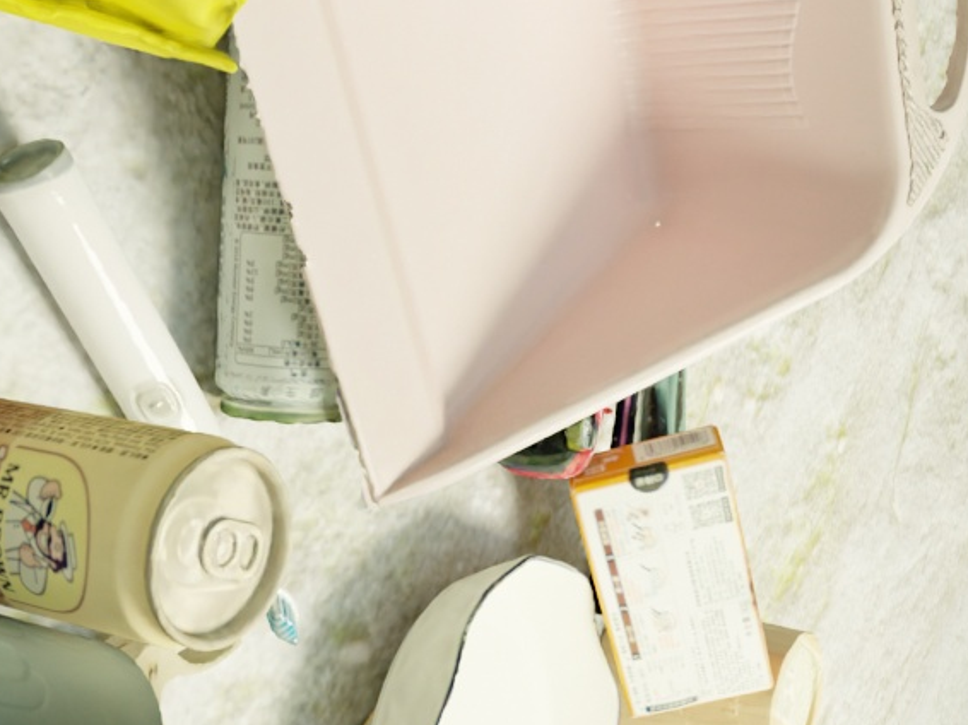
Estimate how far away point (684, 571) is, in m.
0.753
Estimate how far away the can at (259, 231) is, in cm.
55.8
